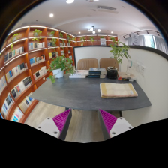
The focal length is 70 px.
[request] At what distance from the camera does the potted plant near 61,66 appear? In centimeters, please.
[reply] 79.4
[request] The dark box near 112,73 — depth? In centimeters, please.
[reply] 68.0
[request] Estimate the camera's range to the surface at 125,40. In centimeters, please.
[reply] 309.9
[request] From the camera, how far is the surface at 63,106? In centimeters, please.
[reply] 42.7
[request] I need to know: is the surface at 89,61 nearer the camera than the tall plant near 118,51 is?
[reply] no
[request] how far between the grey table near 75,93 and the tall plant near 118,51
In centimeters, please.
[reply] 66.2
